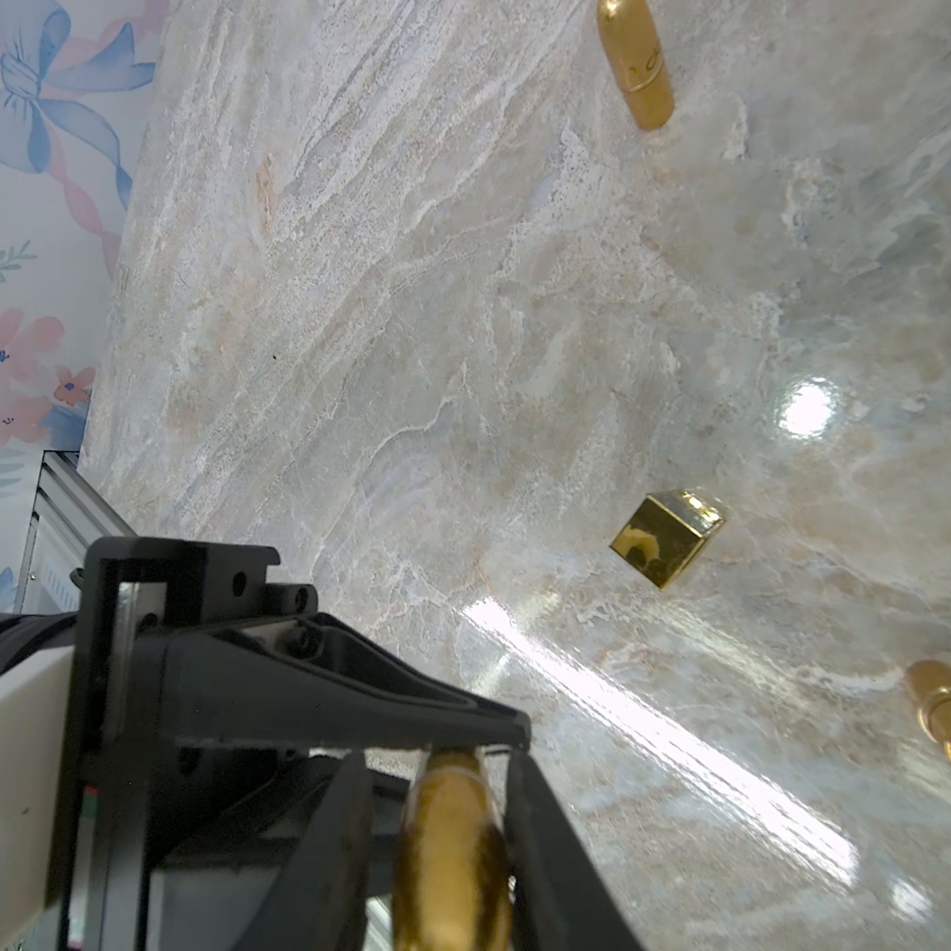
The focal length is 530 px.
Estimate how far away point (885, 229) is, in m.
0.207
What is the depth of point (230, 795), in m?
0.133
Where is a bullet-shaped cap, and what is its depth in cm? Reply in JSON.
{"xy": [451, 849], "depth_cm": 7.2}
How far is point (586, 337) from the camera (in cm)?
27.0
